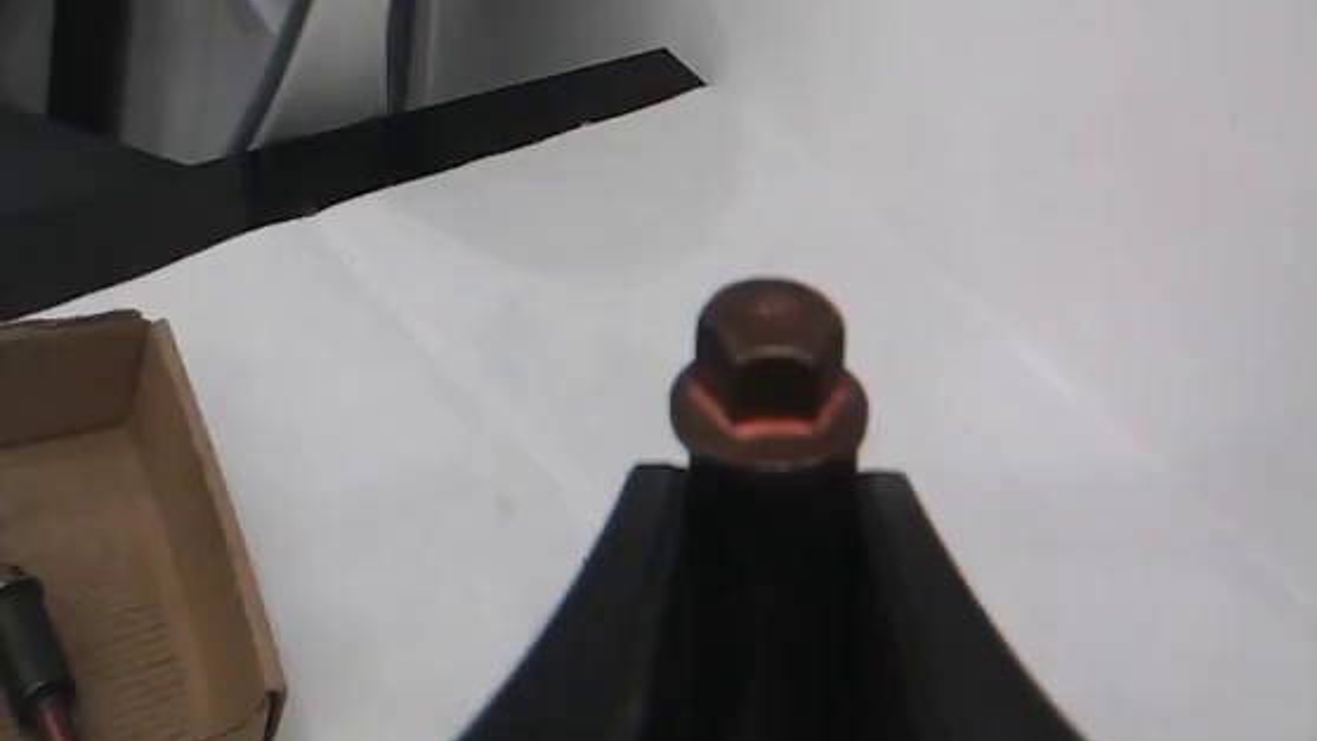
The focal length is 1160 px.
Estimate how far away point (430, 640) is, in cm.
36.5
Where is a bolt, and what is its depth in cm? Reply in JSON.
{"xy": [775, 385], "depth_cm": 10.1}
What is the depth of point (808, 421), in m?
0.103
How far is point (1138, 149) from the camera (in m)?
0.546
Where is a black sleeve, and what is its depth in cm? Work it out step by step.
Location: (761, 643)
Edges: (690, 554), (857, 554)
Span in pixels = 857 - 690 = 167 px
Actual span ~ 1.5 cm
Distance from the camera = focal length * actual span / span in pixels = 1160 * 1.5 / 167 = 10.4 cm
